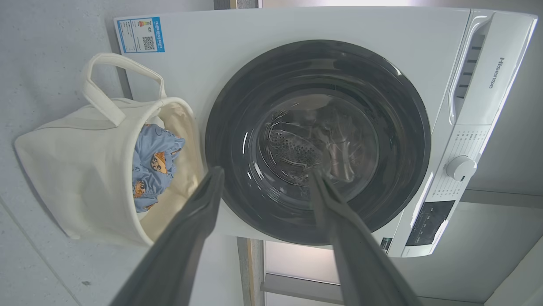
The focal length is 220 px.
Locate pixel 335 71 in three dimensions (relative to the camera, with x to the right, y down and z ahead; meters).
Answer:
(0.118, -0.150, 0.397)

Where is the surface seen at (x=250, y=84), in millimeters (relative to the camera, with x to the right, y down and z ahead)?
(-43, -136, 429)

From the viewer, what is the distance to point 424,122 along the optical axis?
1.327 feet

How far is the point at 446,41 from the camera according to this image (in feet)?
1.175

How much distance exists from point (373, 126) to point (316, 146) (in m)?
0.141

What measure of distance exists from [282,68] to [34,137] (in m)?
0.403

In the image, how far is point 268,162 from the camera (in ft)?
1.912

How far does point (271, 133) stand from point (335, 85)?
0.657 feet

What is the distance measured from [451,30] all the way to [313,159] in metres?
0.366

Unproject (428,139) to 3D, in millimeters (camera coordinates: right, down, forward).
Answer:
(305, -26, 415)

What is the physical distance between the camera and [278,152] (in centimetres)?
57.2

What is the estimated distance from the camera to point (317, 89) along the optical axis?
0.434m

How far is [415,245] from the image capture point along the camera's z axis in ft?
1.960

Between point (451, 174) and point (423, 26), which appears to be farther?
point (451, 174)

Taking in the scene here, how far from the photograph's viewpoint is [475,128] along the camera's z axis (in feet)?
1.437

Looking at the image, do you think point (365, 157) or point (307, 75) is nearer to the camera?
point (307, 75)

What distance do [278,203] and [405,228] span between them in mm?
342

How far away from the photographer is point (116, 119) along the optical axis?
0.971ft

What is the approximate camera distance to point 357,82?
40.4cm

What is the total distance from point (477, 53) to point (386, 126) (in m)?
0.194
